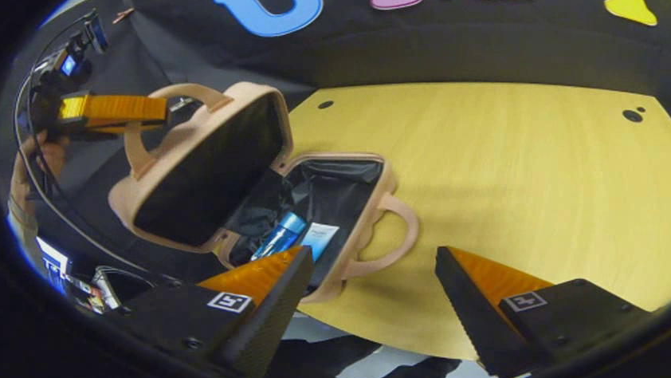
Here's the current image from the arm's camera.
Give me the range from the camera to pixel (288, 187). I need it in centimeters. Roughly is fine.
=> It's about 48 centimeters away.
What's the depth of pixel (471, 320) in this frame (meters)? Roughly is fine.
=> Roughly 0.08 meters.
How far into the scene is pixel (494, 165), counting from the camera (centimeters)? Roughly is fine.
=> The depth is 35 centimeters.
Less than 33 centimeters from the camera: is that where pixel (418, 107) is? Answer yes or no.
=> No.
